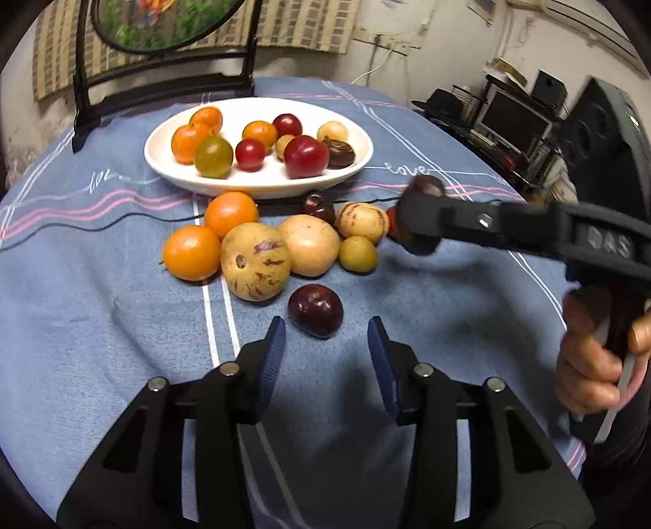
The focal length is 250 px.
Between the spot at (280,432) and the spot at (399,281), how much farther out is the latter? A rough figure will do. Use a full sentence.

From the camera, the spot at (399,281) is more distant than the spot at (280,432) by 82 mm.

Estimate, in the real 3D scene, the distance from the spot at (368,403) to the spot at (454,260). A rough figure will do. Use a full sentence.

The spot at (368,403) and the spot at (454,260) sit about 152 mm from each other.

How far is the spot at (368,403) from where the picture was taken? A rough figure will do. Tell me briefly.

The spot at (368,403) is at a depth of 118 mm.

